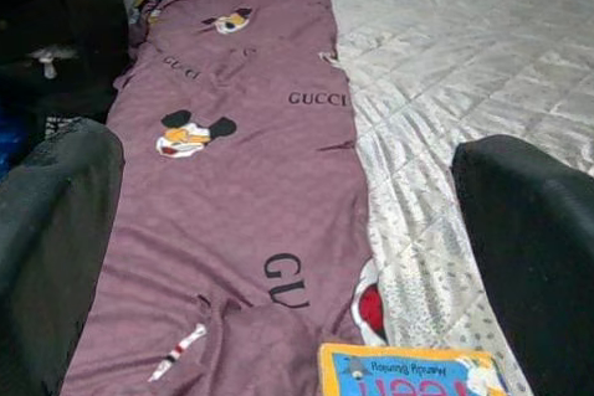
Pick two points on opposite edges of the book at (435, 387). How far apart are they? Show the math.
True span ~ 16.3 cm
Edges: (322, 387), (505, 387)
Apparent span = 505 - 322 = 183 px
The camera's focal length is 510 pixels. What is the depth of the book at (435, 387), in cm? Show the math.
Distance = focal length * true span / apparent span = 510 * 16.3 / 183 = 45.4 cm
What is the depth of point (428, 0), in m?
1.279
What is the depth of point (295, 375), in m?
0.430
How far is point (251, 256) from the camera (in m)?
0.589
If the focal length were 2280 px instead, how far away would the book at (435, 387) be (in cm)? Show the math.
Distance = focal length * true span / apparent span = 2280 * 16.3 / 183 = 203.1 cm
